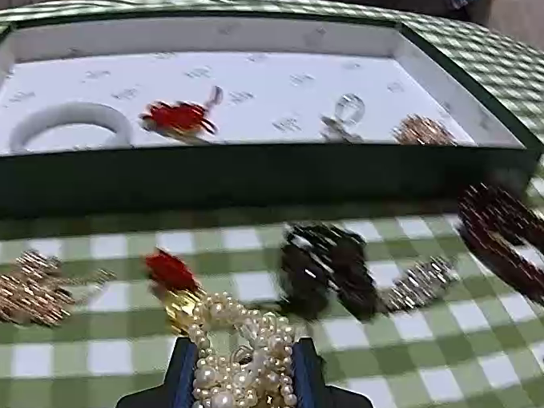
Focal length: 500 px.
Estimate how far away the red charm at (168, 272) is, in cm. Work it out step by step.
Real span ≈ 1.8 cm
Endpoints: (151, 255), (185, 289)
Apparent span = sqrt((185 - 151)^2 + (289 - 255)^2) = 48 px
Depth = focal length * real span / apparent span = 500 * 1.8 / 48 = 18.8 cm
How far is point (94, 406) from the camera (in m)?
0.15
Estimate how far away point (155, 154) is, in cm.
19.9
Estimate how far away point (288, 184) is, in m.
0.22
